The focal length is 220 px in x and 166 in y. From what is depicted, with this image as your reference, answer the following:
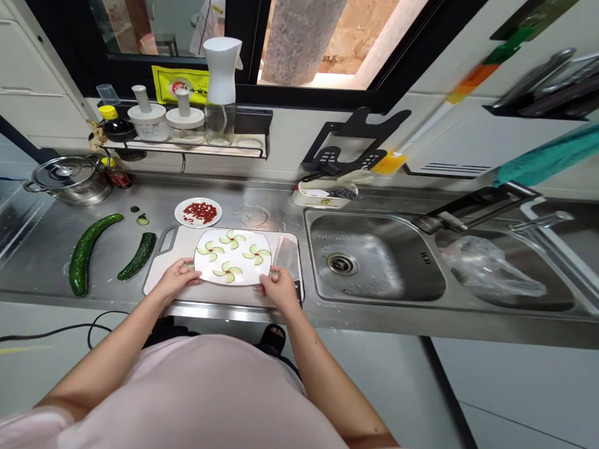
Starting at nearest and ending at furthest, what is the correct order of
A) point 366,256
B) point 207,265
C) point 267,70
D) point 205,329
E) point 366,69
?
point 207,265 → point 267,70 → point 366,69 → point 366,256 → point 205,329

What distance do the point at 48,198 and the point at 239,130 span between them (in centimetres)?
67.9

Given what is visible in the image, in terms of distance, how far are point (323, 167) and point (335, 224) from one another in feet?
1.373

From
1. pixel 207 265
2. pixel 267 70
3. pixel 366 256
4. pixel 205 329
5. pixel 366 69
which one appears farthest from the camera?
pixel 205 329

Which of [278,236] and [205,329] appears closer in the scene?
[278,236]

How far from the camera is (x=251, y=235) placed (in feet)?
1.877

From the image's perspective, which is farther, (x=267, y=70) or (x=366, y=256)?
(x=366, y=256)

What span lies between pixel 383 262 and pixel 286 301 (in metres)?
0.612

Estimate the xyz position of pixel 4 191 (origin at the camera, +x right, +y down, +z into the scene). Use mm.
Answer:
(-934, -136, 427)

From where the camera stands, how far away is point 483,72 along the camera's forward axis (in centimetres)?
48.2

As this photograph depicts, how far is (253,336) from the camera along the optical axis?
3.942ft

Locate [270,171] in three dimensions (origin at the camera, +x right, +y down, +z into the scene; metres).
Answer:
(-0.092, -0.230, 0.709)

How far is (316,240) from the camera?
939mm

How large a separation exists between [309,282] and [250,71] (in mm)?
652

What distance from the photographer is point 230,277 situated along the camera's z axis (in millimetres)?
489

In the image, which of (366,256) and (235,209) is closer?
(235,209)

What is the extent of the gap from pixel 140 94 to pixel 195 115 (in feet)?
0.356

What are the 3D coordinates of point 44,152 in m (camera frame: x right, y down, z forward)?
(-0.751, -0.289, 0.431)

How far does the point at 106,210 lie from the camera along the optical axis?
597 millimetres

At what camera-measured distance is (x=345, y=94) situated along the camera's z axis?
0.536 m

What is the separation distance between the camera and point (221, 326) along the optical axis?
1115mm

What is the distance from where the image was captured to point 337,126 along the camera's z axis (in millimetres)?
548

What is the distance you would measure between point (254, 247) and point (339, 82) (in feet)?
2.079
